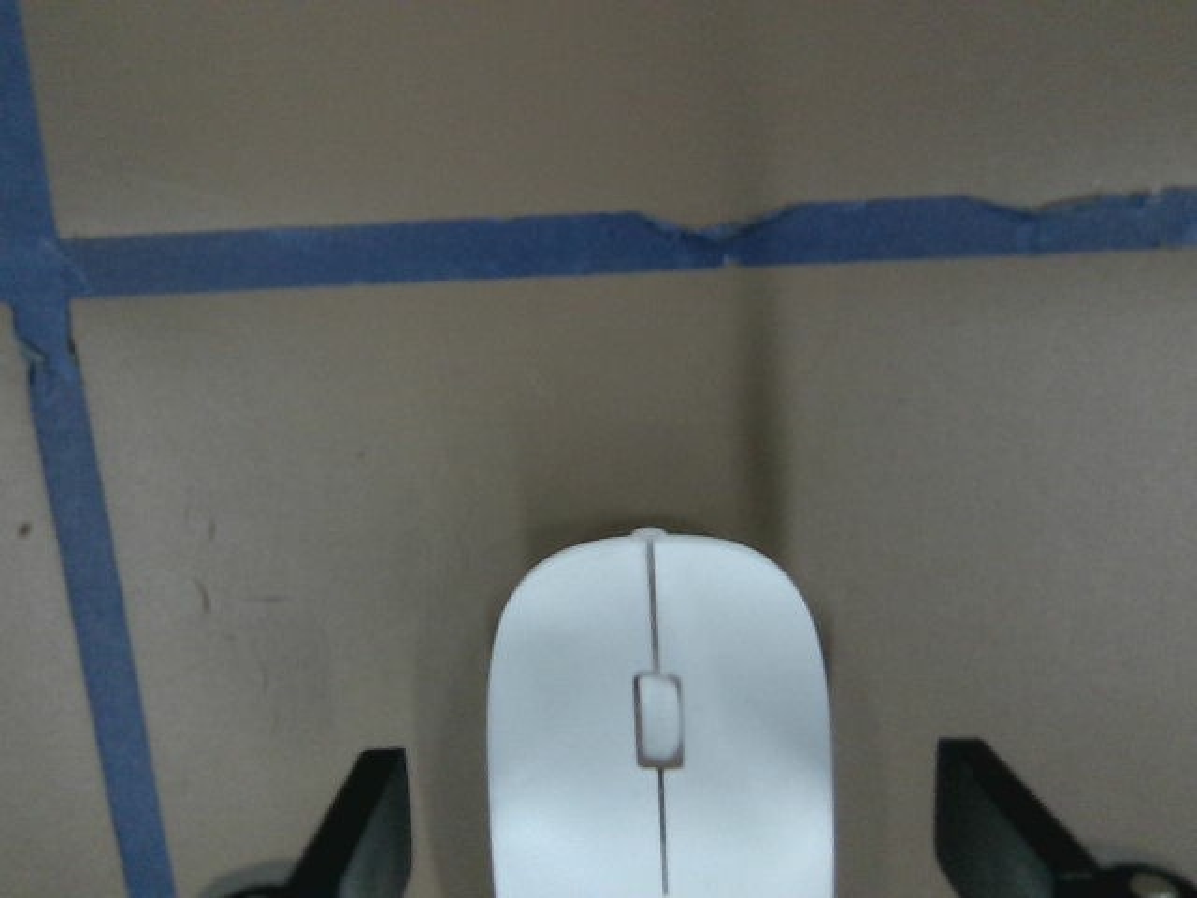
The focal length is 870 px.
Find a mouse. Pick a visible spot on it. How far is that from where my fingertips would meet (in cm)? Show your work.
Where the fingertips would meet: at (666, 762), depth ≈ 16.0 cm
Mouse: at (659, 715), depth ≈ 14.2 cm
Ahead = object depth - fingertip depth = 14.2 - 16.0 = -1.8 cm
Right of the fingertips ≈ -0.2 cm
Down from the fingertips ≈ -1.4 cm
Distance = √(ahead² + right² + down²) = √((-1.8)² + (-0.2)² + (-1.4)²) = 2.3 cm
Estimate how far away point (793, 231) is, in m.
0.14
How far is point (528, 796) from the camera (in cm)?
14.5
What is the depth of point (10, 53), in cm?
13.9
